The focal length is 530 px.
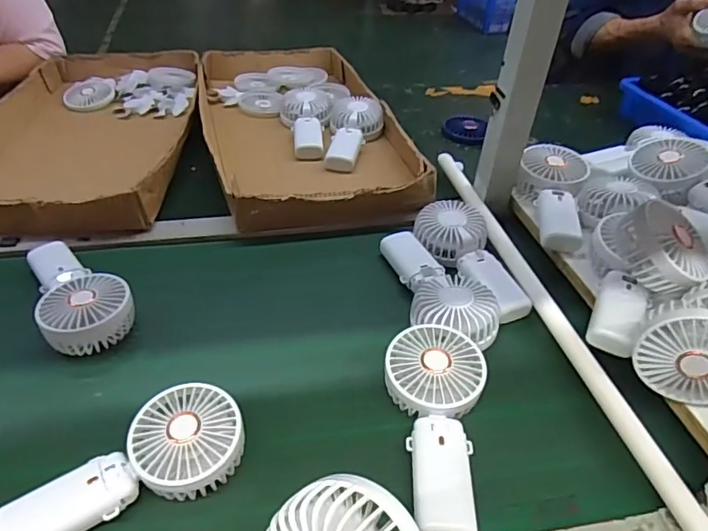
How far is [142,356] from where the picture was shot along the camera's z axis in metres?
0.518

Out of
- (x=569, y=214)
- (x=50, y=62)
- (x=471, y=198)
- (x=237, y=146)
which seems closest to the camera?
(x=569, y=214)

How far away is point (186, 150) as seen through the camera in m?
0.780

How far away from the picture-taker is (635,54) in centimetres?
116.8

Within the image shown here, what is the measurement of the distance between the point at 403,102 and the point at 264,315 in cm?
57.9

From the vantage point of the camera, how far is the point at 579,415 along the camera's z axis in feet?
1.598

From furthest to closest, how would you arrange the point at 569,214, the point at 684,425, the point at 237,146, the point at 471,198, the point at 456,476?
the point at 237,146, the point at 471,198, the point at 569,214, the point at 684,425, the point at 456,476

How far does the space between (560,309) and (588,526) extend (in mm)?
213

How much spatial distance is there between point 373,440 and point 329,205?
298mm

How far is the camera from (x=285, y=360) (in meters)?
0.541

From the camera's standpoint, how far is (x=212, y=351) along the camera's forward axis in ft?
1.757

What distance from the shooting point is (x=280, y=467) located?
45.9 cm

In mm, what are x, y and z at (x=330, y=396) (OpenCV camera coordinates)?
(-24, 129, 520)

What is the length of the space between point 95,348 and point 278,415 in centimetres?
19.3

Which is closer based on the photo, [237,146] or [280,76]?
[237,146]

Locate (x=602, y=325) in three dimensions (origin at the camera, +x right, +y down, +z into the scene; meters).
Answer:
(0.234, 0.057, 0.518)

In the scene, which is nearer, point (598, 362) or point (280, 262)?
point (598, 362)

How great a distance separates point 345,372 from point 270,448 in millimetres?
109

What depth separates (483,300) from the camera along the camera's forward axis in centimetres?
54.2

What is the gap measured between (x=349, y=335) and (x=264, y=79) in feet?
2.034

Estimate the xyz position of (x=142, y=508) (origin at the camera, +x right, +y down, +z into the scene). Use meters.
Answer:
(-0.163, 0.187, 0.396)

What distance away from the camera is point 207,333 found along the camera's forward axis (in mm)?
551

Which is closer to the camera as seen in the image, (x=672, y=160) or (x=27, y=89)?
(x=672, y=160)
